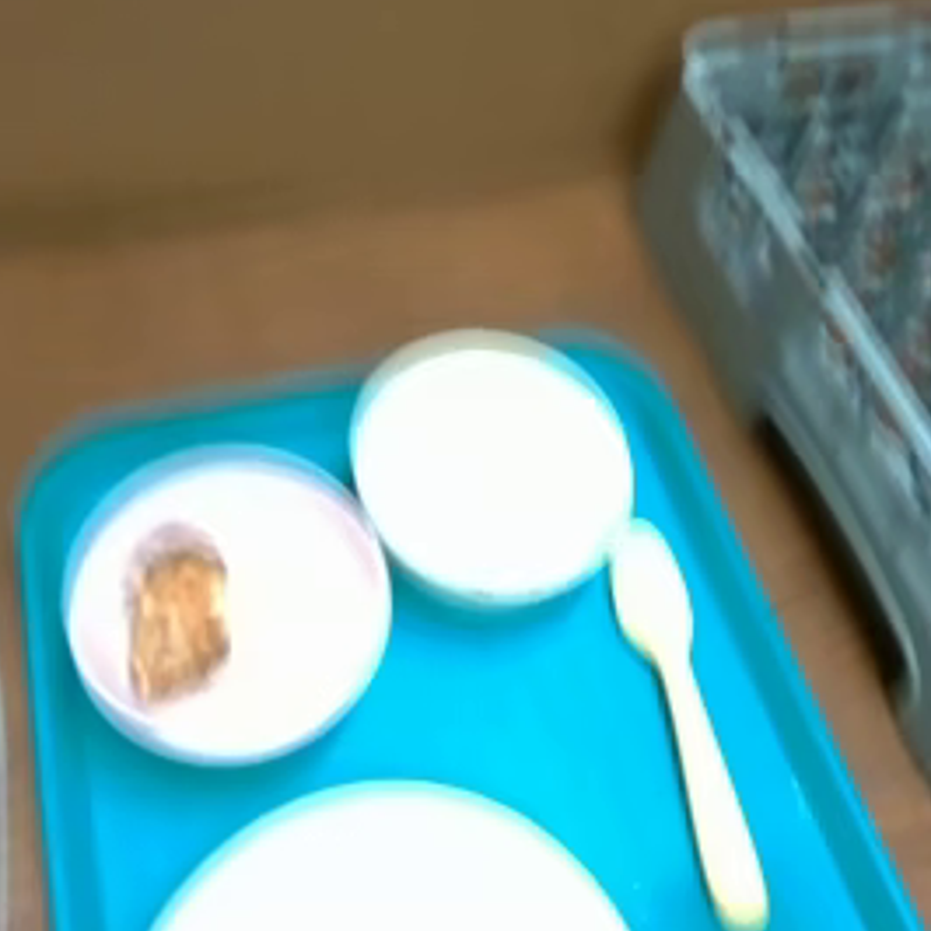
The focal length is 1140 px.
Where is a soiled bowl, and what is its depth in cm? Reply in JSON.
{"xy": [246, 498], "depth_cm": 46.9}
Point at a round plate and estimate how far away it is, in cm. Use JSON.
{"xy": [488, 428], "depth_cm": 52.9}
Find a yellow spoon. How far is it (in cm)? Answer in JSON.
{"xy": [642, 565], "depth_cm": 50.3}
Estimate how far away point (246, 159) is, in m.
0.586
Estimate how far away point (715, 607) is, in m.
0.507
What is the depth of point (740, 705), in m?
0.482
